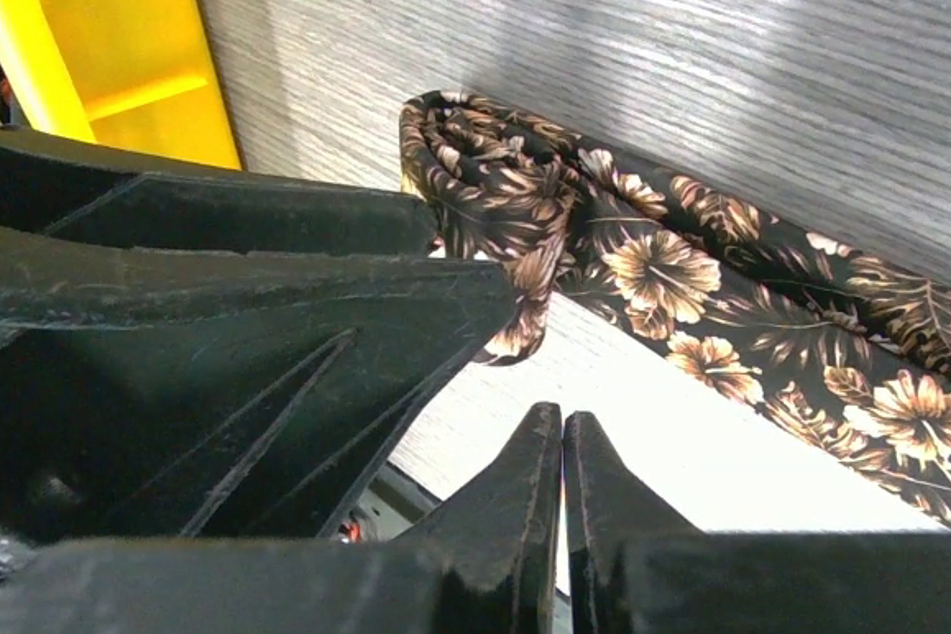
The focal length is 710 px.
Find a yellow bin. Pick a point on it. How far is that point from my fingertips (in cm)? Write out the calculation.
Where the fingertips would meet: at (559, 421), depth ≈ 14.9 cm
Yellow bin: at (101, 32), depth ≈ 20.1 cm
Forward = object depth − fingertip depth = 20.1 − 14.9 = 5.2 cm
Right of the fingertips ≈ -13.2 cm
Down from the fingertips ≈ -10.5 cm
Distance = √(forward² + right² + down²) = √(5.2² + (-13.2)² + (-10.5)²) = 17.7 cm
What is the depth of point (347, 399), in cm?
12.6
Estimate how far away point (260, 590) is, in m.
0.033
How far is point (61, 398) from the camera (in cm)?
9.2
